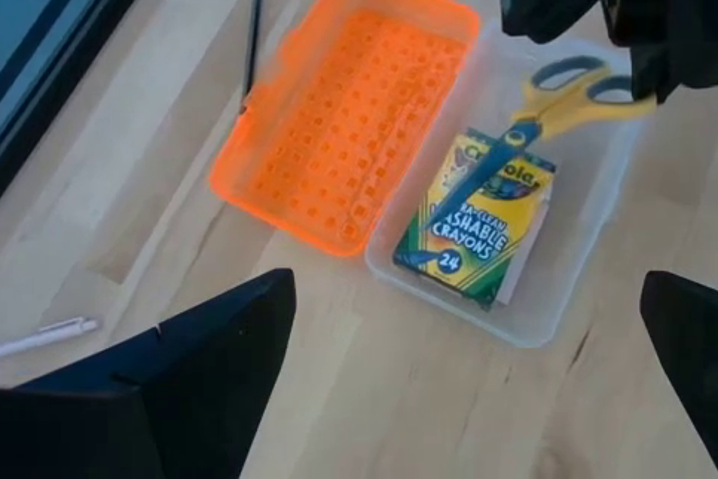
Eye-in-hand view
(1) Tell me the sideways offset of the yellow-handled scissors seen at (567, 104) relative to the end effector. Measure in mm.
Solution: Close to 76 millimeters to the right.
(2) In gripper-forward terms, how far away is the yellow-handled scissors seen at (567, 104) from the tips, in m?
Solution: Around 0.196 meters to go.
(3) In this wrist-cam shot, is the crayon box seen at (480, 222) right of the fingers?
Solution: yes
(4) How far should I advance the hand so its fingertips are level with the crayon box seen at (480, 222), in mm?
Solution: 196 millimeters more.
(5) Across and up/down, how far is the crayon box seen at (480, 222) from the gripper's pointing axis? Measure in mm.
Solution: Shift 27 millimeters to the right and 55 millimeters down.
